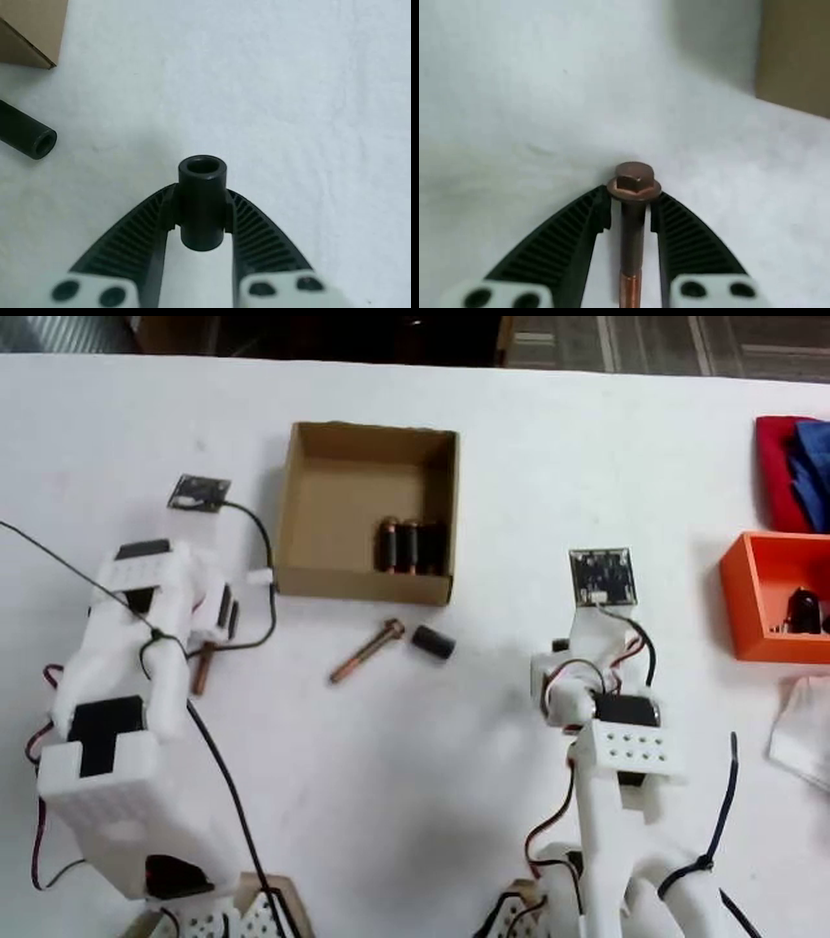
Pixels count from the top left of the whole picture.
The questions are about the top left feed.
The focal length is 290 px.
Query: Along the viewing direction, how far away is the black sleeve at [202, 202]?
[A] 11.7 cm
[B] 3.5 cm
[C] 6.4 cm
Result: [A] 11.7 cm
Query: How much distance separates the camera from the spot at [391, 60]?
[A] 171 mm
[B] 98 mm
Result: [A] 171 mm
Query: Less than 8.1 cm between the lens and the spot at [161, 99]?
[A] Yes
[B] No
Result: [B] No
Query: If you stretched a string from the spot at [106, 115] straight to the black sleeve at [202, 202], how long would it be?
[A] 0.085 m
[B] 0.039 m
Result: [A] 0.085 m
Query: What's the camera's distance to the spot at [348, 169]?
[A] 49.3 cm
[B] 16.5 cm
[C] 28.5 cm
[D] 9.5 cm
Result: [B] 16.5 cm
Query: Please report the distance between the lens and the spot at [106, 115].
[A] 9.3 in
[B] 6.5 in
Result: [B] 6.5 in
